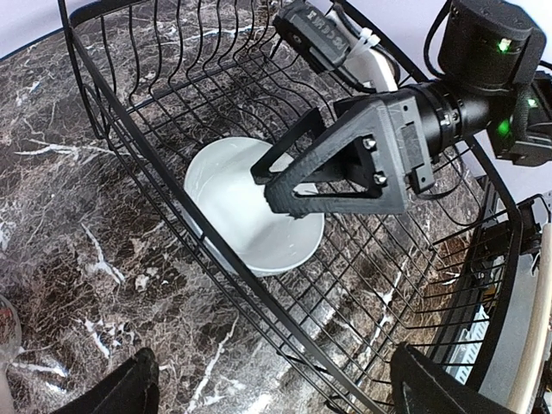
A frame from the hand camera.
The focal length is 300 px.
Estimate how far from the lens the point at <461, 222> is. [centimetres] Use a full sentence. From where the picture was taken, the point at <461, 222> is about 47.2cm away.
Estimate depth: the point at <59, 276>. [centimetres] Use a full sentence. The depth of the point at <59, 276> is 22.3cm.
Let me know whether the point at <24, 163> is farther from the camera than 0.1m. Yes
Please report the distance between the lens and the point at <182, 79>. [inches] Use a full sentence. From the lens, the point at <182, 79> is about 13.8in away.
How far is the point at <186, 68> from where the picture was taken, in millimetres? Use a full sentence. The estimated depth of the point at <186, 68> from the camera is 361mm.
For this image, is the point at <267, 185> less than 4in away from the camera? No
